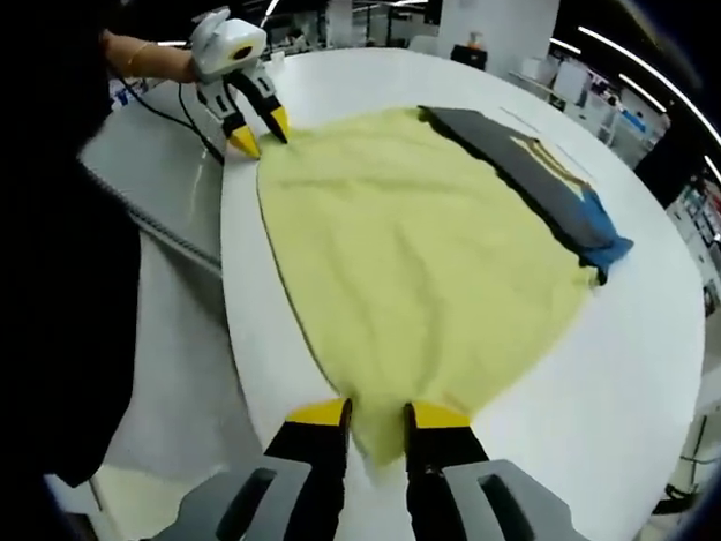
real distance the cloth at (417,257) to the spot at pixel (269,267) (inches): 4.0
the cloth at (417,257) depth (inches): 6.4
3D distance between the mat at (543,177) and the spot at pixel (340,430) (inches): 13.3
